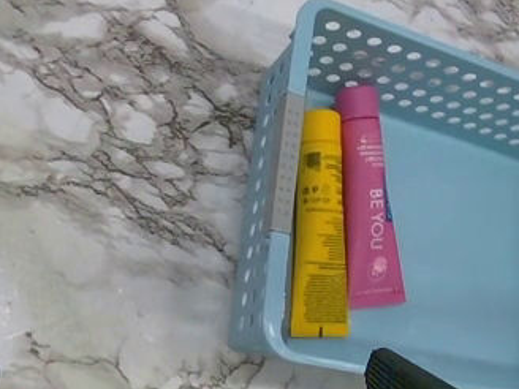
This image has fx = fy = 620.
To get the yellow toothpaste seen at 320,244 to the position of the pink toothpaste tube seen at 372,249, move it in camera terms 0.039 m right, 0.002 m down and 0.021 m forward.
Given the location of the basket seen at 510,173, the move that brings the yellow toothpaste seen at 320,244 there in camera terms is 0.172 m right, 0.064 m up and 0.098 m forward.
